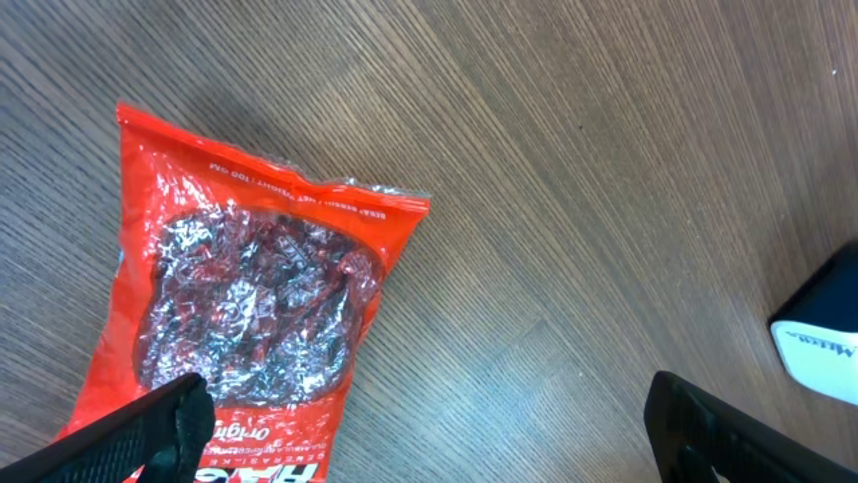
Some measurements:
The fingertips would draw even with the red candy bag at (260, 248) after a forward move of 6.6 cm.
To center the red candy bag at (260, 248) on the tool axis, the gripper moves 5.9 cm to the left and 0.3 cm up.
